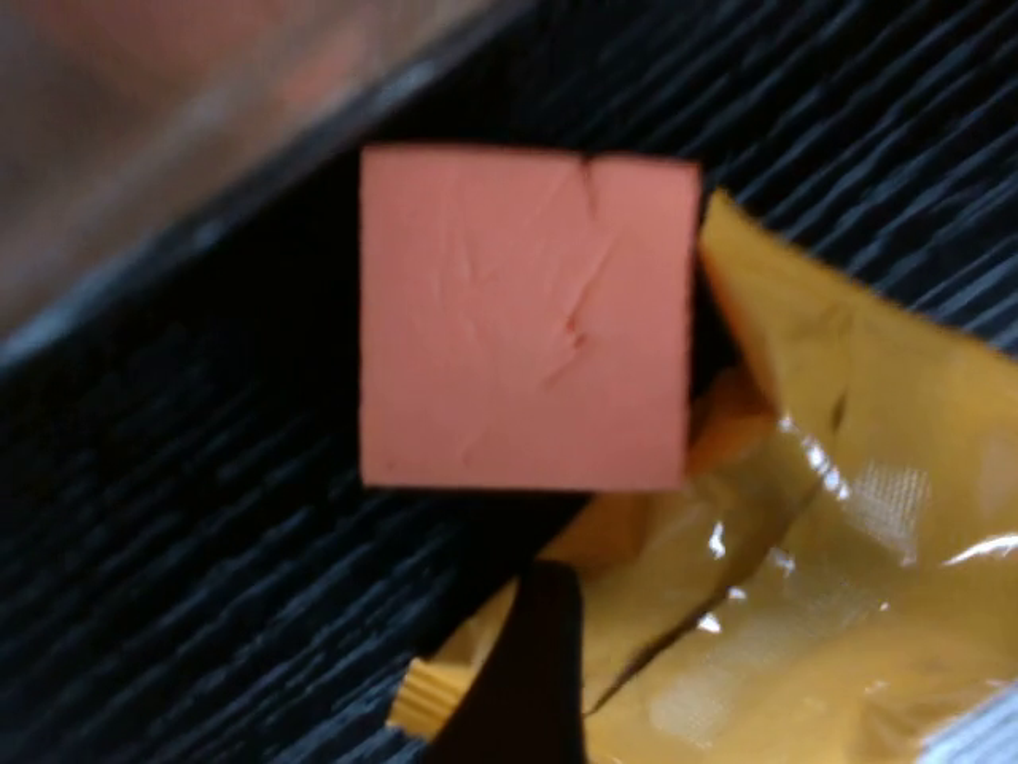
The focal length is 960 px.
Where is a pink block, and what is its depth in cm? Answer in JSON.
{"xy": [528, 274], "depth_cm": 11.1}
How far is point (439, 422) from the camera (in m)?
0.112
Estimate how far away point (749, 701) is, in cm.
13.0
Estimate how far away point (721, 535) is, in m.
0.127
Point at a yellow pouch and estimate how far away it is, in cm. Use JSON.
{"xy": [870, 627], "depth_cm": 12.8}
